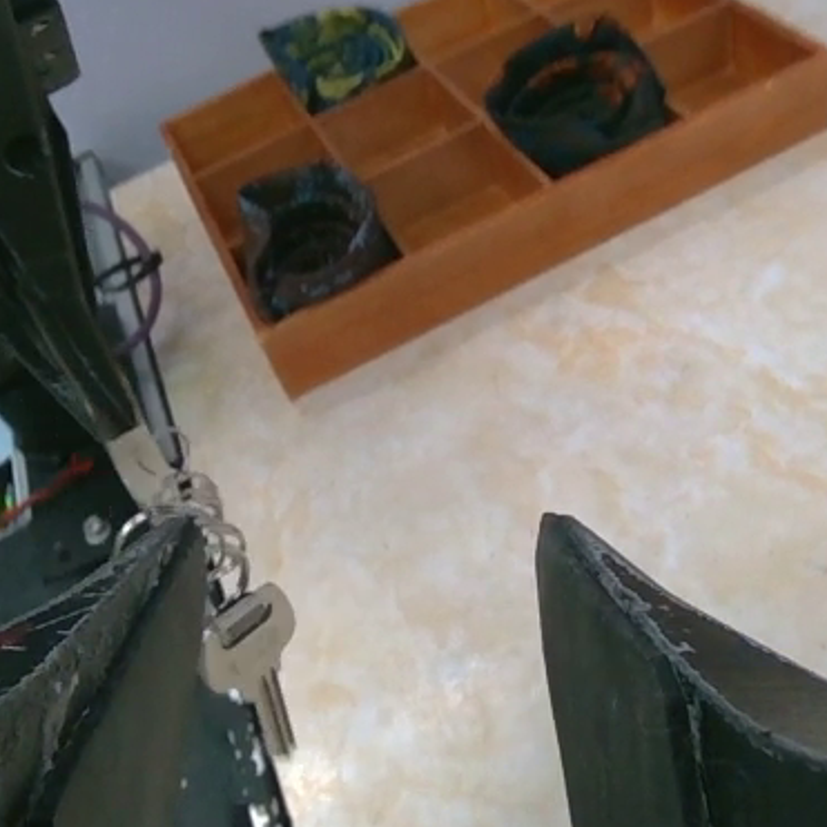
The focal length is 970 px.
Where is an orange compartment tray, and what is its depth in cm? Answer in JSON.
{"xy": [484, 221], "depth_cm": 49.6}
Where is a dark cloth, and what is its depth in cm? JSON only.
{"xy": [576, 96], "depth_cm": 53.8}
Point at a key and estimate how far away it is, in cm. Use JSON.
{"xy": [248, 634], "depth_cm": 21.5}
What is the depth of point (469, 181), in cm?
57.8
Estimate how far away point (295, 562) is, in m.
0.452
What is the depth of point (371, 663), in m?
0.406
